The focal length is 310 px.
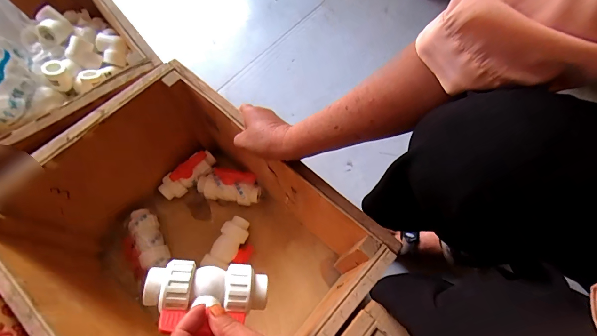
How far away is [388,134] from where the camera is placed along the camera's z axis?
324 mm

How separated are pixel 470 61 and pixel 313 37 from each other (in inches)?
27.86

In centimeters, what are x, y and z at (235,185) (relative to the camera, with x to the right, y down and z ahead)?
(-12.2, 3.4, 60.3)

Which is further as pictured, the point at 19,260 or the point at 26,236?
the point at 26,236

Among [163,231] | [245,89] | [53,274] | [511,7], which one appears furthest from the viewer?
[245,89]

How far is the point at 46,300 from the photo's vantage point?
36.6 cm

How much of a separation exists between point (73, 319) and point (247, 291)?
25.1cm

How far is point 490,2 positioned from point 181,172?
0.554 metres

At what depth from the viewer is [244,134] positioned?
407 millimetres

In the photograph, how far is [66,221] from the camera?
1.639 ft

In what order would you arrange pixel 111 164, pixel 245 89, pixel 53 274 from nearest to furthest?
pixel 53 274 < pixel 111 164 < pixel 245 89

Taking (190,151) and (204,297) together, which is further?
(190,151)

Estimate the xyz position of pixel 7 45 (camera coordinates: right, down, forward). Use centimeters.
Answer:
(-51.6, -21.7, 55.5)

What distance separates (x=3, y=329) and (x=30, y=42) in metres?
0.572

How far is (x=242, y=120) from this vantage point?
43.9 cm

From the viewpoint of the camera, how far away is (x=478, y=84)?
0.238m

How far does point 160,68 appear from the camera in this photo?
48.0 cm

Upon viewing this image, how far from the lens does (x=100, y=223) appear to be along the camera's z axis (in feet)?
1.908

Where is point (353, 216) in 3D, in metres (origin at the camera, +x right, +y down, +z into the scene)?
(0.068, 0.060, 0.385)

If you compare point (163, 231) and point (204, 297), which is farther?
point (163, 231)

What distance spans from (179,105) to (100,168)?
164mm

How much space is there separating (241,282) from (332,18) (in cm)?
82.2

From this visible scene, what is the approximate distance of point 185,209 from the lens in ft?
2.126
